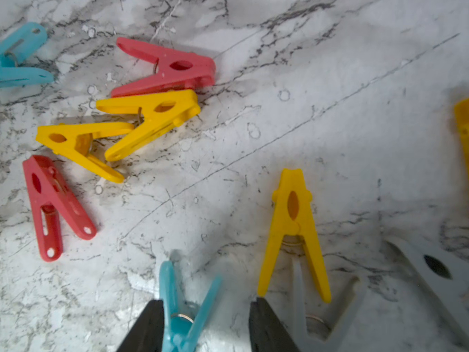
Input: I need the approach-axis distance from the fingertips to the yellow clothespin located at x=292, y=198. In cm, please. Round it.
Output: 3cm from the fingertips.
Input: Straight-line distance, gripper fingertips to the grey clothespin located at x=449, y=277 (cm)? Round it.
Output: 10cm away.
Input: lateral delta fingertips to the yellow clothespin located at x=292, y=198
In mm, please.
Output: 38mm right.
